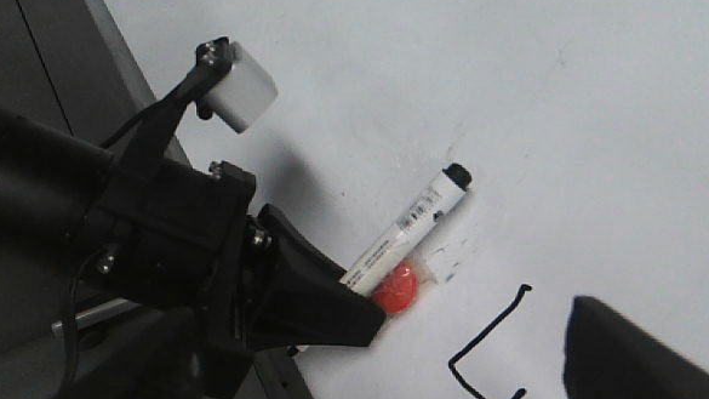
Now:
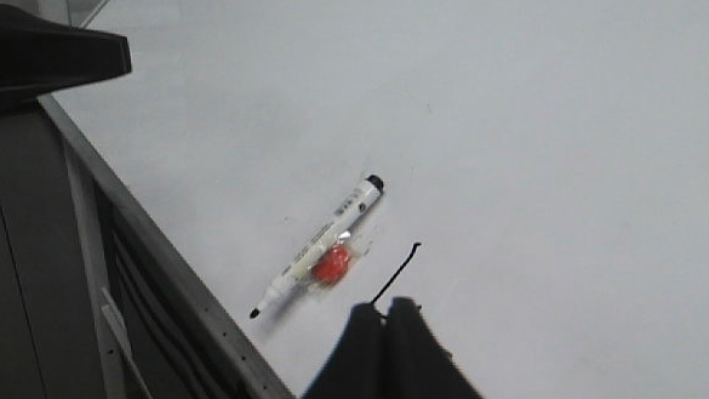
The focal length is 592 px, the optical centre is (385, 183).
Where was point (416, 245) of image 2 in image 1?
[524, 288]
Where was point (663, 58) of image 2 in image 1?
out of view
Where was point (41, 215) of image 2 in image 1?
[93, 81]
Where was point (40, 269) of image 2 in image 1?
[100, 137]
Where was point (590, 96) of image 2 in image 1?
out of view
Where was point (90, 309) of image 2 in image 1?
hidden
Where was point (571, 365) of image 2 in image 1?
out of view
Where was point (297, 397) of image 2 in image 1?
out of view
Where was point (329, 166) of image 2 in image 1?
[403, 126]
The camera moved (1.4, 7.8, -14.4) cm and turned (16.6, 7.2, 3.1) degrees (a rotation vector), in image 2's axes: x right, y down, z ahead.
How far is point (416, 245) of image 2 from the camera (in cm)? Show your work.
Match in image 1: (524, 288)
Lens distortion: small
With the camera's turn undone = (524, 288) rotated by (-16.6, -7.2, -3.1) degrees = (467, 469)
Parallax in y = 469 − 245 = 224 px
Pixels from centre = 469 − 183 = 286 px
Depth = (focal length × move down − pixels from centre × move ahead) ÷ parallax = (592 × 7.8 − 286 × (-14.4)) ÷ 224 = (4617.6 − (-4118.4)) ÷ 224 = 8736 ÷ 224 = 39.0 cm
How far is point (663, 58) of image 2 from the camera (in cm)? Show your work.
Match in image 1: out of view, so can't triangulate
Depth by eye ≈ 36.2 cm
